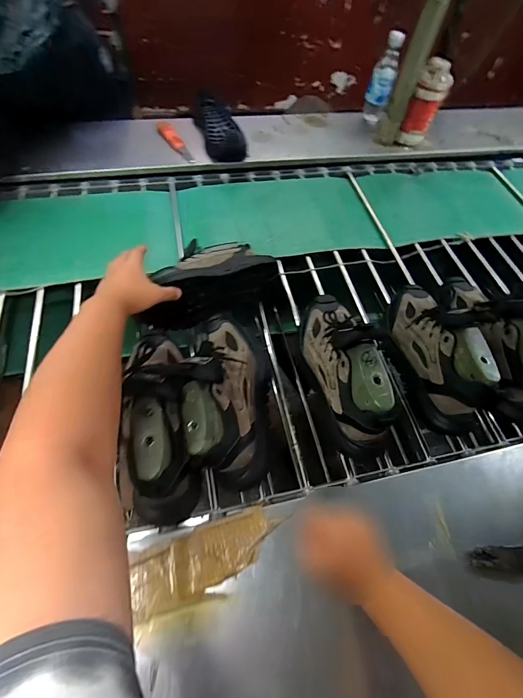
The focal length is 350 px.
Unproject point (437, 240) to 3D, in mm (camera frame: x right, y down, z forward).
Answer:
(449, -276, 883)

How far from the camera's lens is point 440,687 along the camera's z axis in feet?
0.968

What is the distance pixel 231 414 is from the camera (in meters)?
0.492

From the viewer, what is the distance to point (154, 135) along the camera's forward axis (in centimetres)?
96.4

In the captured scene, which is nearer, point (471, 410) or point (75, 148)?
point (471, 410)

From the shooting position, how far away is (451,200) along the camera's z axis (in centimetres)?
101.8

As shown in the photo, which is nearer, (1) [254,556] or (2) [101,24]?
(1) [254,556]

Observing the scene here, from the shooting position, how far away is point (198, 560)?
1.436 feet

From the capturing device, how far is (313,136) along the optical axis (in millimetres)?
1071

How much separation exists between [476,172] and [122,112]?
3.773ft

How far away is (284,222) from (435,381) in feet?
1.731

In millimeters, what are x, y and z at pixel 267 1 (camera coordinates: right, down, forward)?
(36, -2005, 2000)

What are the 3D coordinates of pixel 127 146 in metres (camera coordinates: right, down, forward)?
(-0.367, -0.552, 0.945)

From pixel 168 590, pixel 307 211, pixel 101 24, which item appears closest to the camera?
pixel 168 590

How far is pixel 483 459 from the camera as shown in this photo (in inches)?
21.69

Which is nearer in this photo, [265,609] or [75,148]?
[265,609]

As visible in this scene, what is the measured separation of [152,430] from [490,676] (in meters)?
0.380

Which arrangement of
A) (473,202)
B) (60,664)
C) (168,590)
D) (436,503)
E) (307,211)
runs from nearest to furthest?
1. (60,664)
2. (168,590)
3. (436,503)
4. (307,211)
5. (473,202)

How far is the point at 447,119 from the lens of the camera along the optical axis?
1107 millimetres

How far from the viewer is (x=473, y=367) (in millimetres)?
517

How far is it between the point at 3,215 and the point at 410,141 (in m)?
1.149

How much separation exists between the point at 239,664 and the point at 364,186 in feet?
3.636

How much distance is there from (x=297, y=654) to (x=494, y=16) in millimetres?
1829
